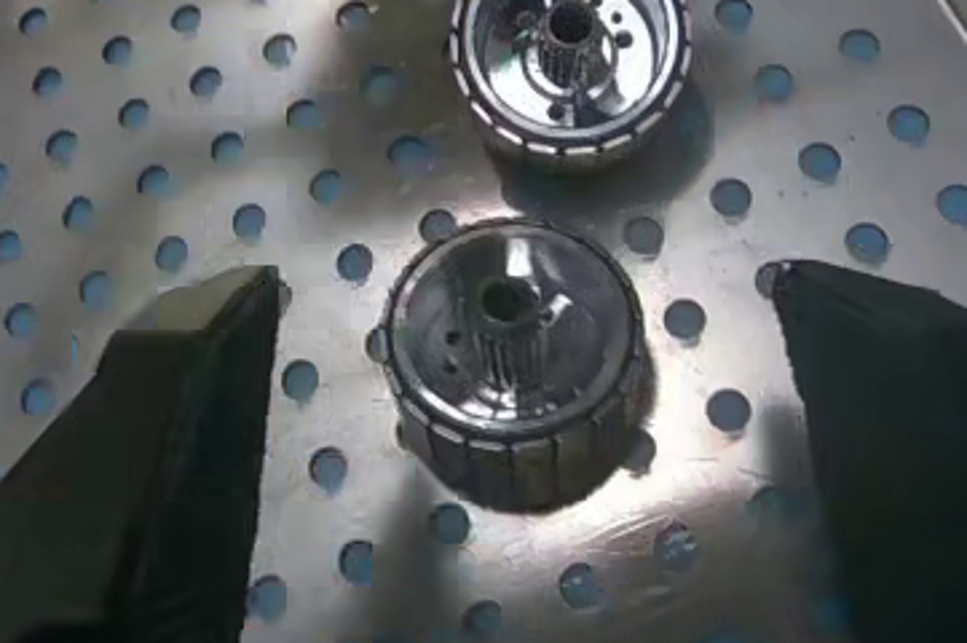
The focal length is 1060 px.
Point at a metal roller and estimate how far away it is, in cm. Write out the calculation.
Pixel: (515, 365)
Opposite edges: (482, 221), (554, 509)
Apparent size = sqrt((554 - 482)^2 + (509 - 221)^2) = 297 px
Physical size: about 4.3 cm
Depth = focal length * physical size / apparent size = 1060 * 4.3 / 297 = 15.3 cm
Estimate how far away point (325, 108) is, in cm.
18.3
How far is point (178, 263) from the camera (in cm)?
18.0
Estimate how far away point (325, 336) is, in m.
0.170
